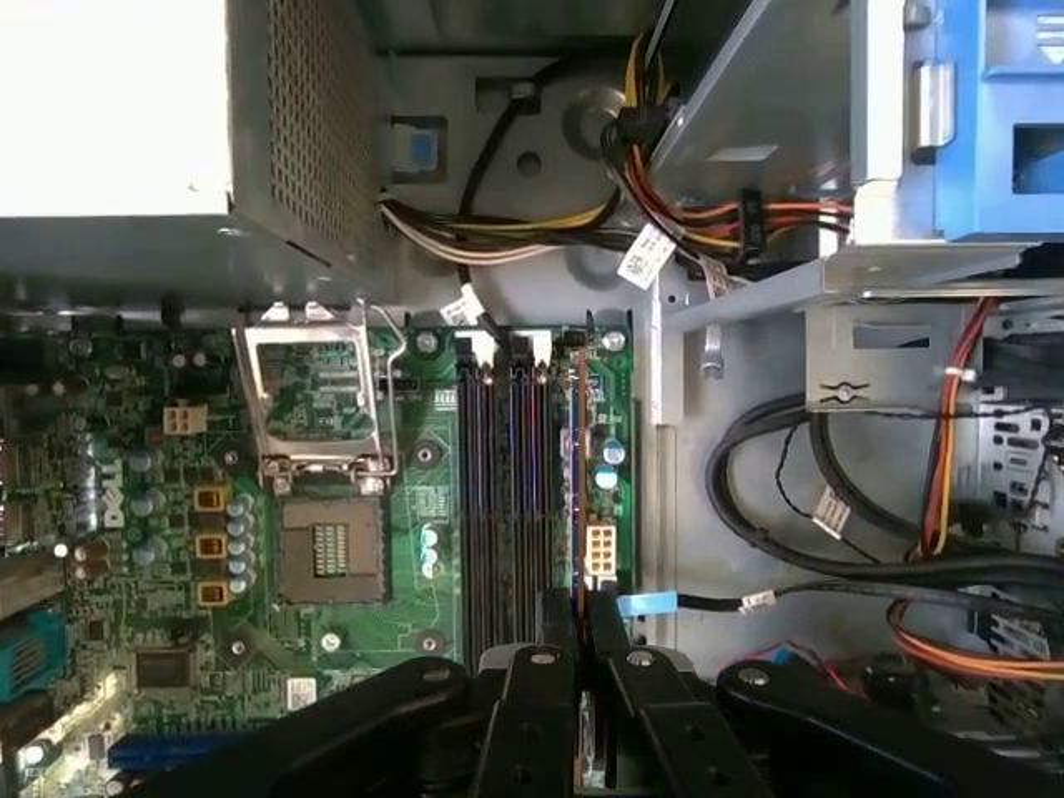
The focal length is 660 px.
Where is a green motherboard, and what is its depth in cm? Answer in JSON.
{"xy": [235, 594], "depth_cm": 25.4}
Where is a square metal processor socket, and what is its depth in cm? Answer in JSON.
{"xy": [330, 557], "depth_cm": 25.4}
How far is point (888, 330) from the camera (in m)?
0.214
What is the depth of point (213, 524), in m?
0.251
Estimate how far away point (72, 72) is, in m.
0.107
